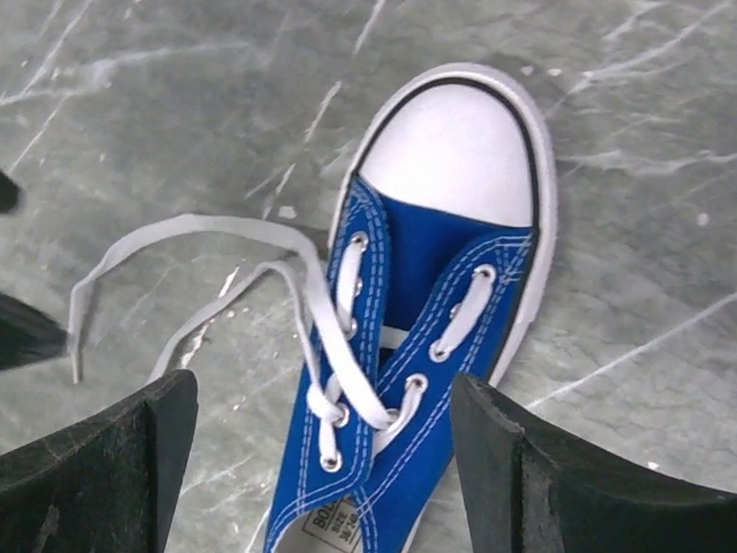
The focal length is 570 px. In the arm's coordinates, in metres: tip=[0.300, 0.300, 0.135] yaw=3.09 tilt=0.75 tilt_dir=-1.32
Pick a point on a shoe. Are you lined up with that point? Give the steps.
Shoe: at (421, 302)
Where the gripper would land, going straight down: (377, 333)
Offset right in the image ≈ 0.014 m
Offset up in the image ≈ 0.010 m
Image right, in the arm's axes = (cos(yaw), sin(yaw)) = (cos(3.09), sin(3.09)) = (-0.999, 0.052)
Image up, in the arm's axes = (-sin(yaw), cos(yaw)) = (-0.052, -0.999)
Move = offset right × image right + offset up × image up = 0.014 × (-0.999, 0.052) + 0.010 × (-0.052, -0.999) = (-0.015, -0.009) m
Target = tip + move = (0.300, 0.300) + (-0.015, -0.009) = (0.285, 0.291) m
Length of the move = √((-0.015)² + (-0.009)²) = 0.017 m
Lined up (within 0.02 m)? 0.017 < 0.02, so yes
